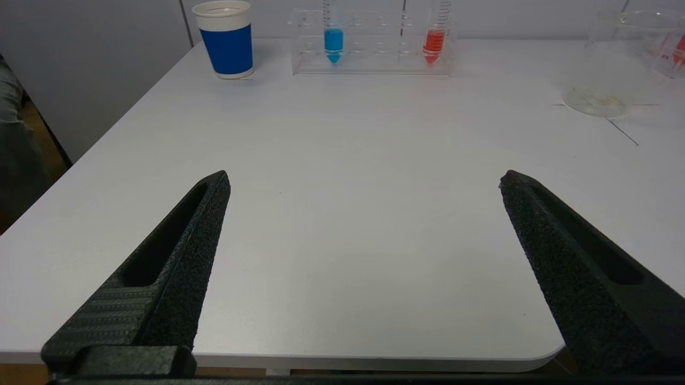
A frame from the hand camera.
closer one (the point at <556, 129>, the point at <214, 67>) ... the point at <556, 129>
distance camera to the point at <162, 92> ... 0.49 meters
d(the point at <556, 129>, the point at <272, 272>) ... 0.37 meters
